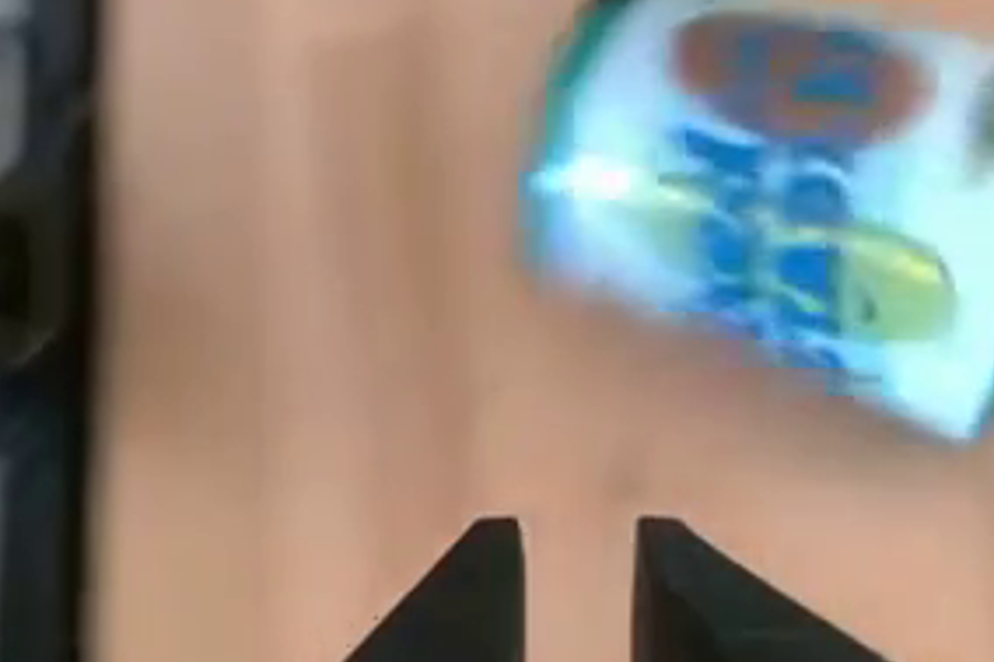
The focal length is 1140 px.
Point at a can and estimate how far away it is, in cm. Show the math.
Location: (813, 183)
Edges: (749, 340), (878, 18)
Size in pixels = √((878 - 749)² + (340 - 18)²) = 347 px
Real size ≈ 5.3 cm
Distance = focal length · real size / size in pixels = 1140 · 5.3 / 347 = 17.4 cm
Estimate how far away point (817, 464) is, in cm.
21.6
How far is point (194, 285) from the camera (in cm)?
27.7
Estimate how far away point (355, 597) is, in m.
0.238
